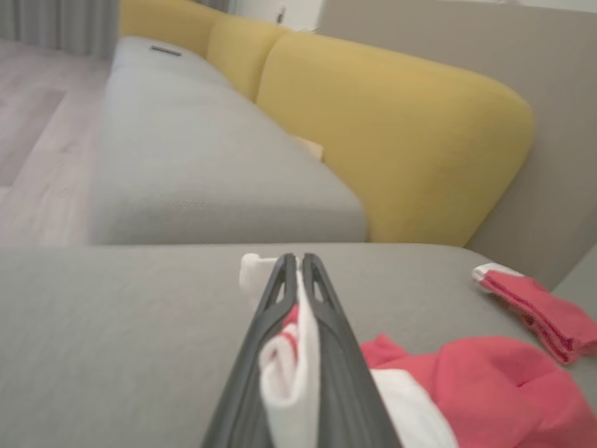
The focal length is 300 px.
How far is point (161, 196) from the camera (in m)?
0.485
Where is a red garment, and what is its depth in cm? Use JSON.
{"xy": [572, 336], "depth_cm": 35.8}
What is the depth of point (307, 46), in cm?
112.1
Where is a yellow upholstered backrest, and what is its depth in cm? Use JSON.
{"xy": [420, 126], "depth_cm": 66.5}
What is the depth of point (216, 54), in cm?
206.5
